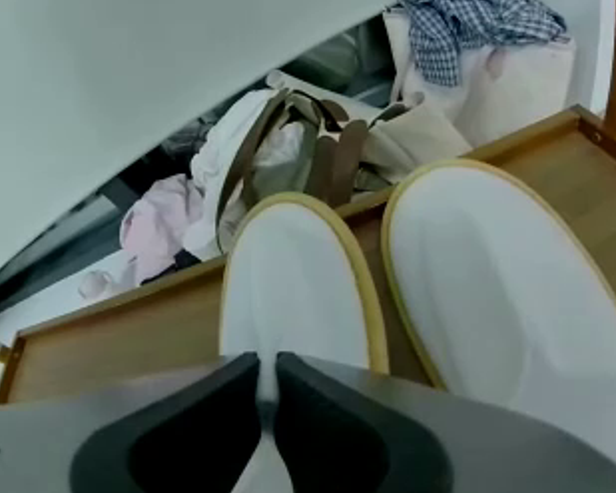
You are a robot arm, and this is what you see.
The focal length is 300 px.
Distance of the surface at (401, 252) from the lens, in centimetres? It's roughly 17.1 centimetres from the lens.
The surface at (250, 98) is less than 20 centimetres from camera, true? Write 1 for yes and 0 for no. 0
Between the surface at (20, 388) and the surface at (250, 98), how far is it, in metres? Estimated: 0.538 metres.
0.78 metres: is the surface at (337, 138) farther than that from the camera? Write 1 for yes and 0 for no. 0
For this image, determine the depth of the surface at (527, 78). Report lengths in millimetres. Somewhere near 323 millimetres.
